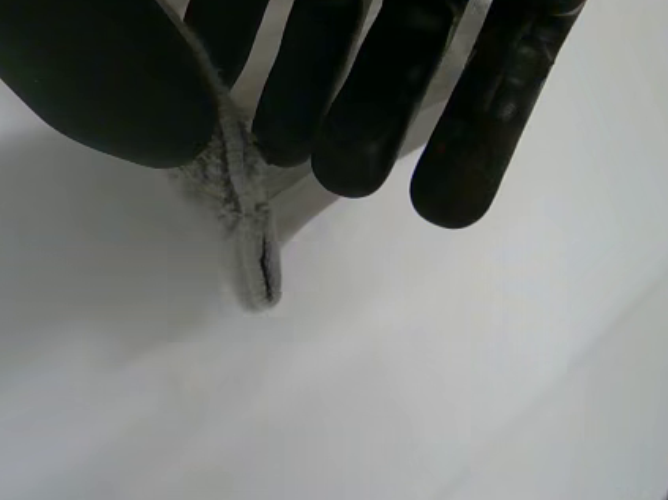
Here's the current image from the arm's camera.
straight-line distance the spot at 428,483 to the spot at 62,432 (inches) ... 7
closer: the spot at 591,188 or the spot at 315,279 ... spot at 315,279
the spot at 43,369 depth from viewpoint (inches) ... 8
